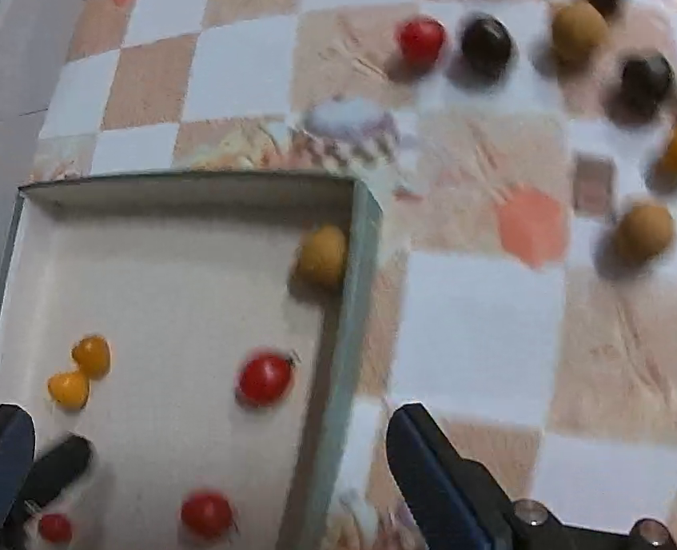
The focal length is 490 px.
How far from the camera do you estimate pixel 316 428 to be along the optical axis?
0.653 feet

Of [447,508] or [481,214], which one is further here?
[481,214]

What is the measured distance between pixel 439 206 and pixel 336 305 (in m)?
0.06

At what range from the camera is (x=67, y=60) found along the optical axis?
0.30 metres

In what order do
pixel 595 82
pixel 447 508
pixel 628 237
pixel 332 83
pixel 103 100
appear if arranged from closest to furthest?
pixel 447 508 < pixel 628 237 < pixel 595 82 < pixel 332 83 < pixel 103 100

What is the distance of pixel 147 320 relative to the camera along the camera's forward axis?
235mm

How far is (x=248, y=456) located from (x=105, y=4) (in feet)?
1.09

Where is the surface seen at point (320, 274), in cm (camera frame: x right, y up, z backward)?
(-0.7, 0.0, -19.2)

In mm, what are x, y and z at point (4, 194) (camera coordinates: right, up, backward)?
(-952, 243, -1172)

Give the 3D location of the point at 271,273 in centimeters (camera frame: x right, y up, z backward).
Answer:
(-3.0, 0.1, -22.0)

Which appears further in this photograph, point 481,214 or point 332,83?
point 332,83

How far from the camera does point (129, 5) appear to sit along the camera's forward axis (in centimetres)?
29.4

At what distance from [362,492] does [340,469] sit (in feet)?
0.04

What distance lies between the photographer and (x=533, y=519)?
7.6 cm

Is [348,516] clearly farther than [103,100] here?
No

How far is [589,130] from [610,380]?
100mm

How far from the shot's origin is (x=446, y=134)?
20.8 cm

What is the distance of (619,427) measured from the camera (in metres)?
0.16

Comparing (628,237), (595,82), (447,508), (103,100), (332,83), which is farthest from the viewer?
(103,100)

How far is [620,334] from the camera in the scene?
0.559ft

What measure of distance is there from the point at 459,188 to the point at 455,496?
0.471ft

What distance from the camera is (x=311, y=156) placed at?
0.745ft

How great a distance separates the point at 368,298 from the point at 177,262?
0.10 metres
